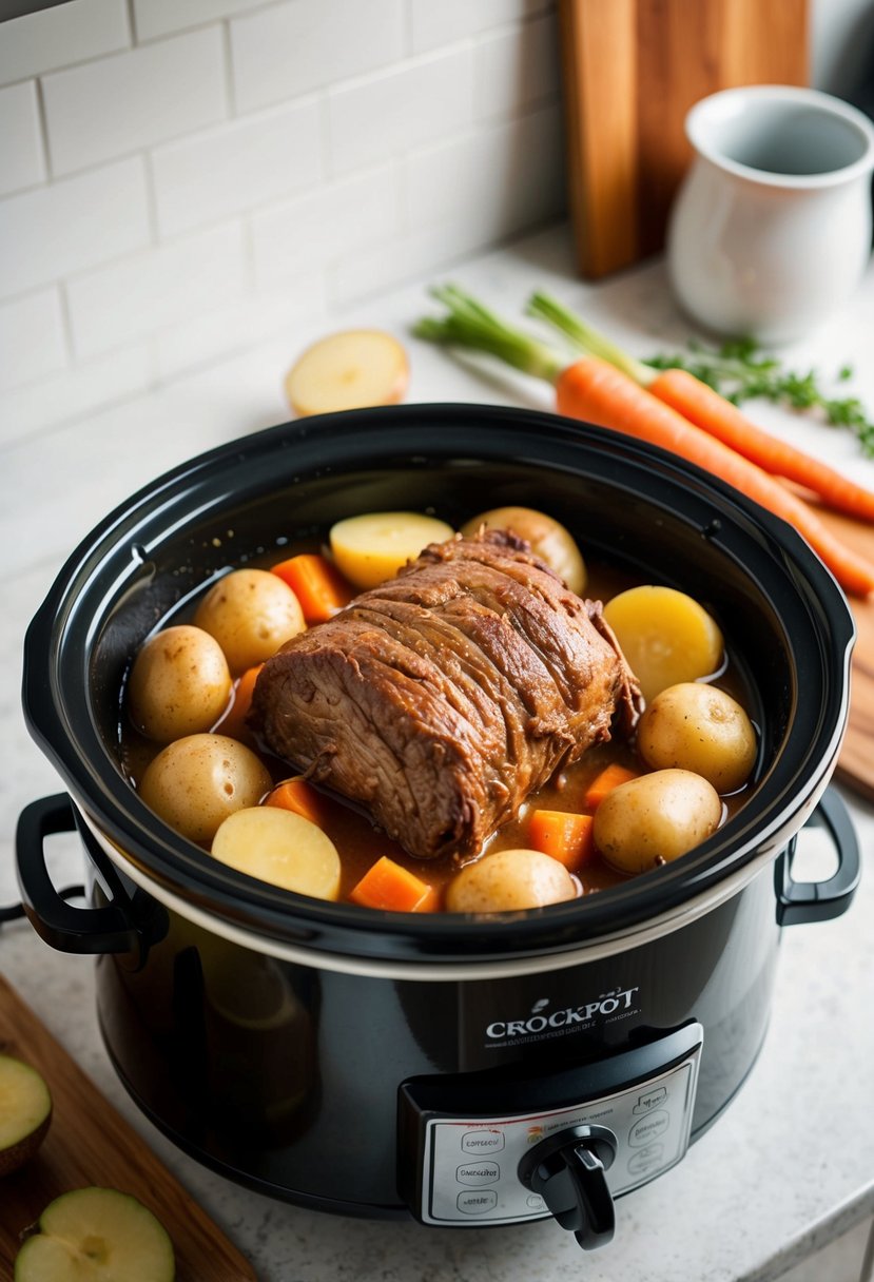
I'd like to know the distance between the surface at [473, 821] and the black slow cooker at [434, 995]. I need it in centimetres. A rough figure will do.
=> 9 centimetres
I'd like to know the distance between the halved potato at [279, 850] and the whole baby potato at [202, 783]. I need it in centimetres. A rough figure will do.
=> 5 centimetres
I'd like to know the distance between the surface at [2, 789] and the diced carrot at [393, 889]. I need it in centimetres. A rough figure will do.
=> 31 centimetres
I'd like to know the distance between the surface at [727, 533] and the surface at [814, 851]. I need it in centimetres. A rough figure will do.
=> 21 centimetres
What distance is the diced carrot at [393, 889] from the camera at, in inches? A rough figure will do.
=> 35 inches
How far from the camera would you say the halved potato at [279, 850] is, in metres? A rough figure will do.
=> 0.89 metres
